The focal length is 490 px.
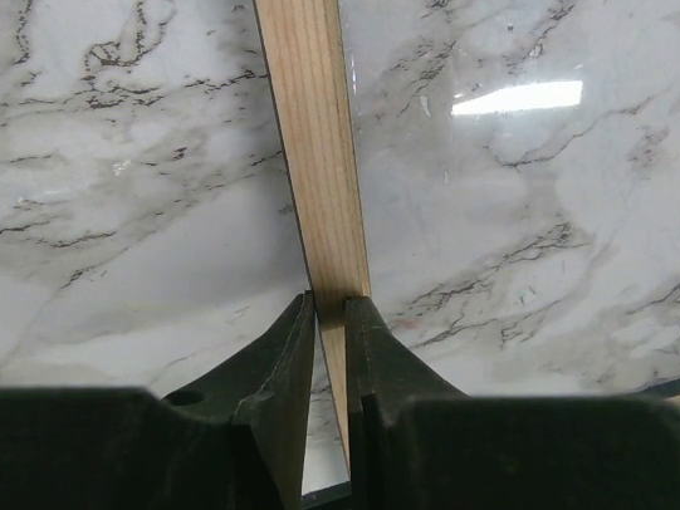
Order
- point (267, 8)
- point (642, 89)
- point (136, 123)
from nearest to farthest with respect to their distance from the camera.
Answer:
point (267, 8), point (136, 123), point (642, 89)

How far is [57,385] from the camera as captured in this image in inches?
6.50

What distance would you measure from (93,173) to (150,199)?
0.051 ft

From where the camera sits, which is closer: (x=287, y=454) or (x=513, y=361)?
(x=287, y=454)

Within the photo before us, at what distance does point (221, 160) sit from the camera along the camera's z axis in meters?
0.14

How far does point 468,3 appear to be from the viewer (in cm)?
12.9

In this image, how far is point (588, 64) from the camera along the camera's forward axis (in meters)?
0.15

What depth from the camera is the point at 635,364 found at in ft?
0.78

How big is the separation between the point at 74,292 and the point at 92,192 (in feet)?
0.11

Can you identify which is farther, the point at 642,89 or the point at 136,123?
the point at 642,89

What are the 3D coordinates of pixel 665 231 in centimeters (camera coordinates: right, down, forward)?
(13.1, -0.9, 19.2)

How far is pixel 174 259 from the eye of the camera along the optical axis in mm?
153

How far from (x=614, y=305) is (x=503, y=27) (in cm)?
13.5

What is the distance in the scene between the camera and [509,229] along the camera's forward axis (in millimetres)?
174

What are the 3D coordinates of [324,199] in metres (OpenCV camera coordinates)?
(-0.004, -0.015, 0.129)

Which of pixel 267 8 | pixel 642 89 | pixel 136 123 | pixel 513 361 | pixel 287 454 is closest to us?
pixel 287 454

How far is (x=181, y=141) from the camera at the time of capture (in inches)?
5.27

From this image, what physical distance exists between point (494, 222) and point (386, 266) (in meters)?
0.04

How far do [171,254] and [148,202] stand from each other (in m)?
0.02

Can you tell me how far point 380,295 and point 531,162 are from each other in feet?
0.23

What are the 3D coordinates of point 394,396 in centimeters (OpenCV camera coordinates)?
(0.8, 2.2, 7.6)

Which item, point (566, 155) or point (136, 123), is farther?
point (566, 155)

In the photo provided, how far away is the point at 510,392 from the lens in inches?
8.90
